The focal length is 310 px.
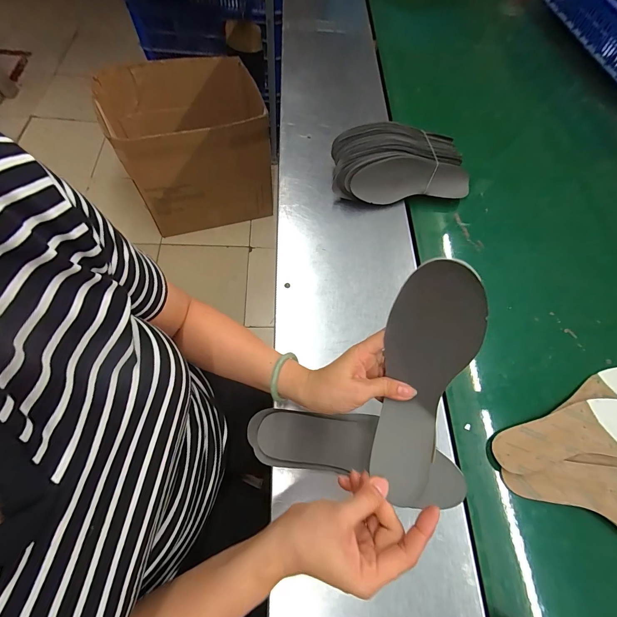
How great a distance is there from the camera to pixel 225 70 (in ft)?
3.828

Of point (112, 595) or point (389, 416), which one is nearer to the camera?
point (112, 595)

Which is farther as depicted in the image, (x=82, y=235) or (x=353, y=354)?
(x=353, y=354)

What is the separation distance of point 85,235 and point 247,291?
1137 mm

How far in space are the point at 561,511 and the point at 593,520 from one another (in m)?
0.042

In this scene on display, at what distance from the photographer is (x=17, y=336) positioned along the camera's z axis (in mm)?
166

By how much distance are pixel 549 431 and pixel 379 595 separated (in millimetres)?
318

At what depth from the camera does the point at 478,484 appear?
16.53 inches

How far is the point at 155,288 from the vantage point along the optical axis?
306 millimetres

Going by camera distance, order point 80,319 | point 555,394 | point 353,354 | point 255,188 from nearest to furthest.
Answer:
1. point 80,319
2. point 353,354
3. point 555,394
4. point 255,188

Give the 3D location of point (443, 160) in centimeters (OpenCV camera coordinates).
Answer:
(26.5, -29.1, 59.9)

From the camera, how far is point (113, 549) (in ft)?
0.692

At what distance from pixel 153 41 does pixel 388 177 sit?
1.289 meters

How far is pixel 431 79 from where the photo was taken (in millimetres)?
1013

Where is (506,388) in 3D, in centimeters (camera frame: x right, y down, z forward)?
(31.0, 12.5, 47.9)

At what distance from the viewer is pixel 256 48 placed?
127.5cm

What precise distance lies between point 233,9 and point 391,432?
1.598 metres

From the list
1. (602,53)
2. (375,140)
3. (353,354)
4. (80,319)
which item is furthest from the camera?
(602,53)

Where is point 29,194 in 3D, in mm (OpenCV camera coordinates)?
(-165, -68, 181)

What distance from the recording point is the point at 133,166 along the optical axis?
106.8 centimetres

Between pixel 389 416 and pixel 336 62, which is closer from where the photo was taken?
pixel 389 416

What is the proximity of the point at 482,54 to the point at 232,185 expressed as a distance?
979mm

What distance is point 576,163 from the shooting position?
81.9 cm
